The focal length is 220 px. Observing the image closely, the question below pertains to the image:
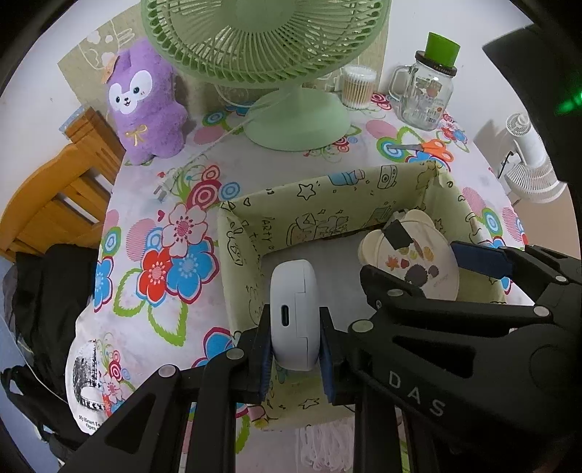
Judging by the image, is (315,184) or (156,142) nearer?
(315,184)

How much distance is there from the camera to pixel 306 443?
0.166 meters

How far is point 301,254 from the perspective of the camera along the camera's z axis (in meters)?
0.228

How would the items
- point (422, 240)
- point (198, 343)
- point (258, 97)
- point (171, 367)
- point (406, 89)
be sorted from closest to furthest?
point (171, 367) < point (422, 240) < point (198, 343) < point (406, 89) < point (258, 97)

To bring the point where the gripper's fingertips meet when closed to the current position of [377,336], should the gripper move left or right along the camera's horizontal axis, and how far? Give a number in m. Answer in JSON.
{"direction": "right", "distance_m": 0.027}

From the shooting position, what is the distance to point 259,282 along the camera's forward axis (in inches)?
7.30

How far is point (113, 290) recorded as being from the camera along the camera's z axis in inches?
9.19

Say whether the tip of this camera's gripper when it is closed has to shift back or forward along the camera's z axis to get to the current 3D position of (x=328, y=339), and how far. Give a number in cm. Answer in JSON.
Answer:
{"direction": "back", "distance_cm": 4.5}

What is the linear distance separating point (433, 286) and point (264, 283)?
14.4 cm

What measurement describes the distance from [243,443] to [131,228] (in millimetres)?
317

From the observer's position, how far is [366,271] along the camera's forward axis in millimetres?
123

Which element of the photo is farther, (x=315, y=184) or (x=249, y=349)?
(x=315, y=184)

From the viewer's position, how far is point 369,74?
26.8 cm

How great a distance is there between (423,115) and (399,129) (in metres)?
0.054

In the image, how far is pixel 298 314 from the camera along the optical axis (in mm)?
86

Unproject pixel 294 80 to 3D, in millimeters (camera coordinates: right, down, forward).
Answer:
(1, -187, 187)

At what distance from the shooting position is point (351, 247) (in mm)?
229

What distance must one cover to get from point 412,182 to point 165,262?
0.280m

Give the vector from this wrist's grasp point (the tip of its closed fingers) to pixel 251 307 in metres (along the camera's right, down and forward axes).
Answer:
(-0.027, 0.001, 0.012)

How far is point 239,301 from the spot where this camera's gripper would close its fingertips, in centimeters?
3.3

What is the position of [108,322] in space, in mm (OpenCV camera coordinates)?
(-253, 94, 217)

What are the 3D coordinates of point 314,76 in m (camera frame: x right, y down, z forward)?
(0.022, -0.191, 0.183)

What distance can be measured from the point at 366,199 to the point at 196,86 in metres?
0.370

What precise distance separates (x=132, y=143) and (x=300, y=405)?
409 mm

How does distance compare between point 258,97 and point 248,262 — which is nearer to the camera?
point 248,262

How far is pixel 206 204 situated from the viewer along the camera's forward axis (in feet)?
0.886

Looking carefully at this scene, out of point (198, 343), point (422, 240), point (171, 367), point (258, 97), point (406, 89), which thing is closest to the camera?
point (171, 367)
